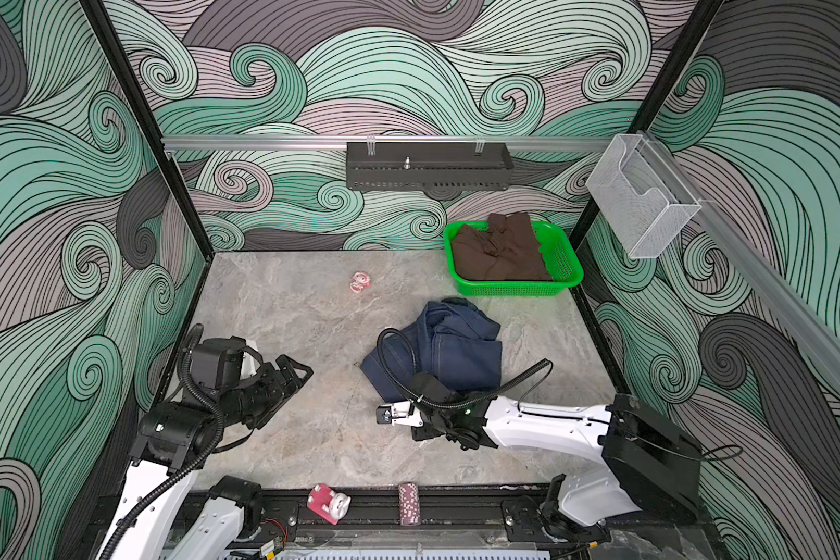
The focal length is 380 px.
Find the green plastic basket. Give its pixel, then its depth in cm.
(564, 266), 113.5 cm
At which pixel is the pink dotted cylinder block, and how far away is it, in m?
(409, 500), 0.743 m
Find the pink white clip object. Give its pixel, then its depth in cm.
(332, 506), 69.9 cm
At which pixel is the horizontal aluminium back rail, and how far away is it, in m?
(520, 142), 0.992 m
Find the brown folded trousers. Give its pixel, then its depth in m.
(510, 248), 1.161 m
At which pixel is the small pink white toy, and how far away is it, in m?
(360, 280), 1.133 m
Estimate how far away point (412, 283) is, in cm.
117.8
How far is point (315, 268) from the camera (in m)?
1.209
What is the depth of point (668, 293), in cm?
87.9
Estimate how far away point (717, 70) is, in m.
0.755
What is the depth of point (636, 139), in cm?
93.1
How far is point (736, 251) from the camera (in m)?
0.683
